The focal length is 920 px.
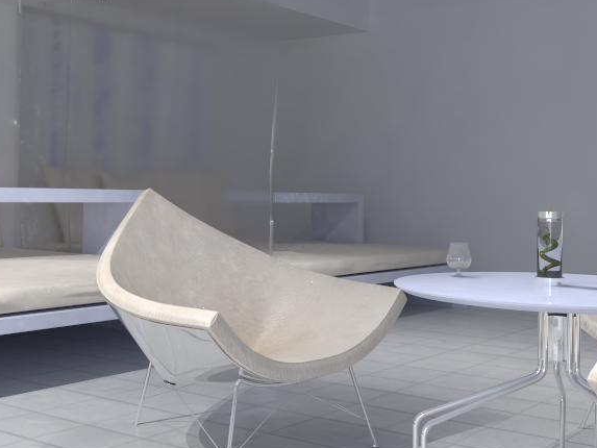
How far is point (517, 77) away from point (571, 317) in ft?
14.4

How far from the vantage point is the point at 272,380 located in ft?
7.85

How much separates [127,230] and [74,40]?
9.17 ft

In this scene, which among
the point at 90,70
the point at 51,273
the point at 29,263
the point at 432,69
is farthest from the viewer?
the point at 432,69

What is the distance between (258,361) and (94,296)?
1.40 m

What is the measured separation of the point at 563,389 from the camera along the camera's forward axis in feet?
8.45

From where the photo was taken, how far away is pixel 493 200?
653 cm

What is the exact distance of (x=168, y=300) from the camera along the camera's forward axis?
2.75 meters

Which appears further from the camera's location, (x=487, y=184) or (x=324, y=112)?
(x=324, y=112)

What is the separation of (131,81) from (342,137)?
259 centimetres

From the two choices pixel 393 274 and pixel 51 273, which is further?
pixel 393 274

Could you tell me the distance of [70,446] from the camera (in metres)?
2.73

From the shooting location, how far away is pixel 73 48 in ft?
17.2

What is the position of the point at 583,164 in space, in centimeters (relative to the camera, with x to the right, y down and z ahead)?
(189, -40, 616)

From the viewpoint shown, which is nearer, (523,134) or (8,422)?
(8,422)

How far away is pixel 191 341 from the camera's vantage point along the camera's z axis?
2.27m

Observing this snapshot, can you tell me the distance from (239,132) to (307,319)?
72.3 inches

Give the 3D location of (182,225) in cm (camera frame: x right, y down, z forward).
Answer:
(-37, 0, 296)

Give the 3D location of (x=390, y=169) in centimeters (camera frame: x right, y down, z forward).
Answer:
(69, -42, 700)

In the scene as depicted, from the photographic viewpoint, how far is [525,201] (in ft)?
21.0

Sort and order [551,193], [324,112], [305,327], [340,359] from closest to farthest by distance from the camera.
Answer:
1. [340,359]
2. [305,327]
3. [551,193]
4. [324,112]

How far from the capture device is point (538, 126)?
6332 mm

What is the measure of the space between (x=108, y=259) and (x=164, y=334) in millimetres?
373
